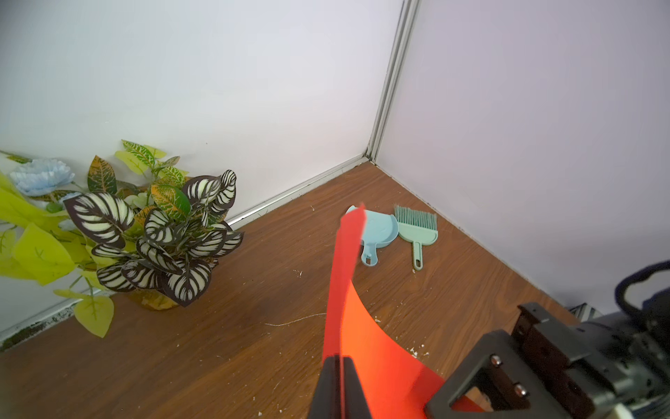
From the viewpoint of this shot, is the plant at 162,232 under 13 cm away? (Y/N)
N
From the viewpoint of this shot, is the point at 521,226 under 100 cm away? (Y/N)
Y
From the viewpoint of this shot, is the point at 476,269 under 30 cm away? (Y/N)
N
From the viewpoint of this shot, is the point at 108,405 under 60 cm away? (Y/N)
Y
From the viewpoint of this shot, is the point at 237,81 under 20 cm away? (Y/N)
N
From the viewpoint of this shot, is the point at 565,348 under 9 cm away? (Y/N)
N
